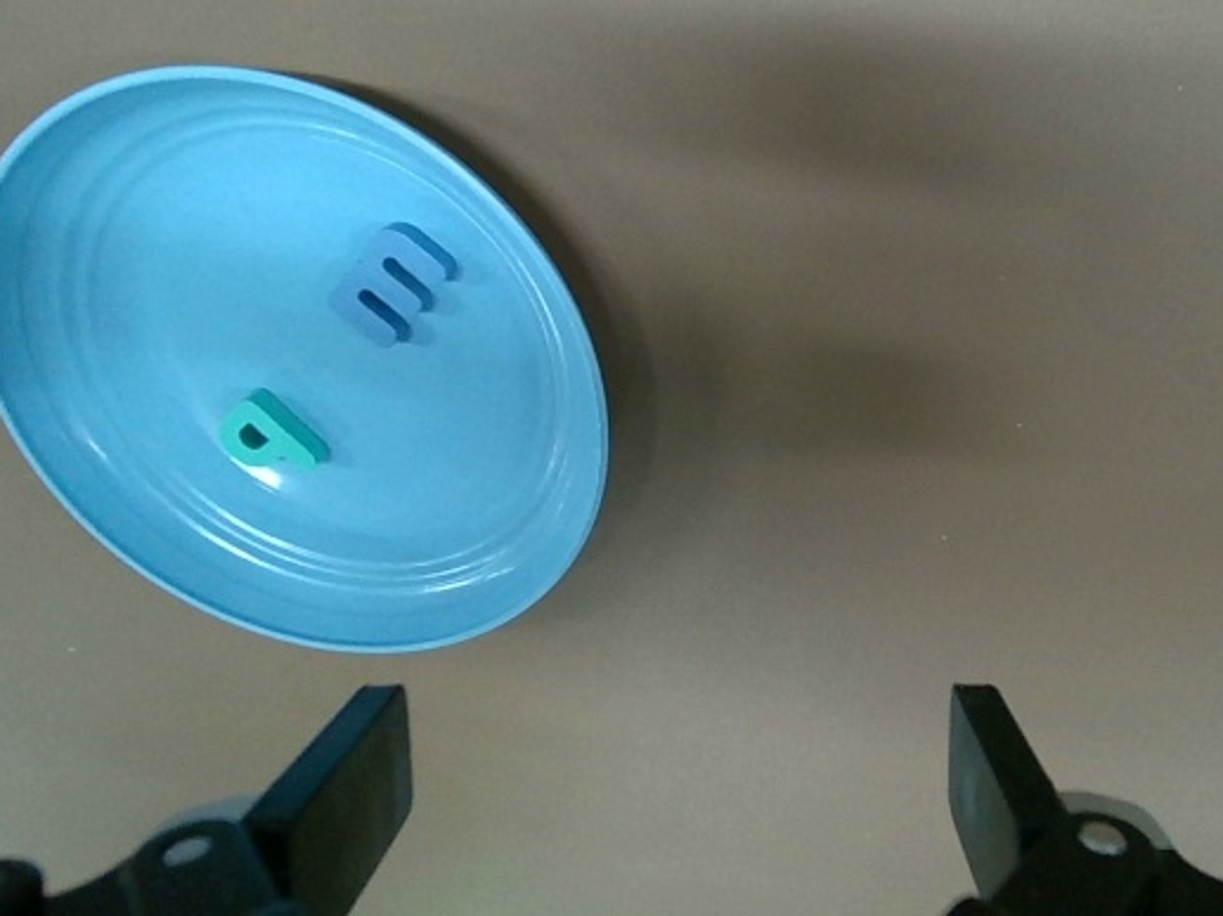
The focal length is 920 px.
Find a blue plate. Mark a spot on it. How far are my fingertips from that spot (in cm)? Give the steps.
Where the fingertips would meet: pixel (683, 705), depth ≈ 16.4 cm
Blue plate: pixel (119, 162), depth ≈ 26.4 cm
Forward = object depth − fingertip depth = 26.4 − 16.4 = 10.0 cm
Right of the fingertips ≈ -17.0 cm
Down from the fingertips ≈ -11.9 cm
Total distance = √(forward² + right² + down²) = √(10.0² + (-17.0)² + (-11.9)²) = 23.0 cm
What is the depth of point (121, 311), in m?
0.291
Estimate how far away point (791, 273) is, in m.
0.272
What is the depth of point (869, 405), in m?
0.289
